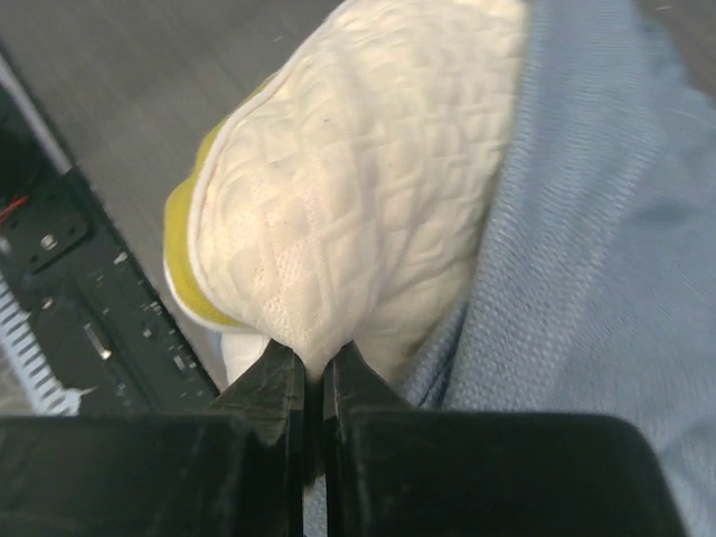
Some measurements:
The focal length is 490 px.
Distance of the point located at (349, 200) from the lens?
Answer: About 0.12 m
Say whether the spot at pixel (87, 151) is located less than 0.25 m from the camera that shot this.
Answer: No
Which is closer to where the photo was taken from, the spot at pixel (158, 209) or the spot at pixel (542, 184)?
Answer: The spot at pixel (542, 184)
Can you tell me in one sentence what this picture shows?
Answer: A dark two-fingered gripper is at a bunched cream quilted fabric with a yellow edge, next to a blue-grey cloth on a grey surface.
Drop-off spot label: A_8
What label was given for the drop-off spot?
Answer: The drop-off spot's label is A_8.
In this picture, how far from the camera is the spot at pixel (74, 406)?
Answer: About 0.37 m
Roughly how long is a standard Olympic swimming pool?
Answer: An Olympic swimming pool is 50 metres long.
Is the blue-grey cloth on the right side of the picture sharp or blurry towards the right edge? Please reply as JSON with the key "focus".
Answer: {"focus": "blurry"}
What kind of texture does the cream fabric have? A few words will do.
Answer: Quilted, with a raised diamond-like pattern
